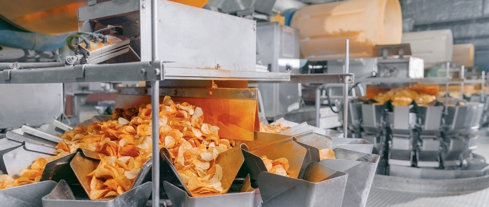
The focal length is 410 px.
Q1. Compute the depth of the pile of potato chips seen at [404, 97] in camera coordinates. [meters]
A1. 4.29 metres.

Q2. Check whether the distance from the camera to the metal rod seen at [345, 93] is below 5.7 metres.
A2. Yes.

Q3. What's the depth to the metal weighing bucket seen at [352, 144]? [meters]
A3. 2.25 metres.

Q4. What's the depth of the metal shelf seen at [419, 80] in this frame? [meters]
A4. 4.37 metres.

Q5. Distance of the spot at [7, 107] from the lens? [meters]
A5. 2.98 metres.

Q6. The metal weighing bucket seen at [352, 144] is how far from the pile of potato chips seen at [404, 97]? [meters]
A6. 2.33 metres.

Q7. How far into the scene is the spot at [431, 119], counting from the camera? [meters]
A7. 4.13 metres.

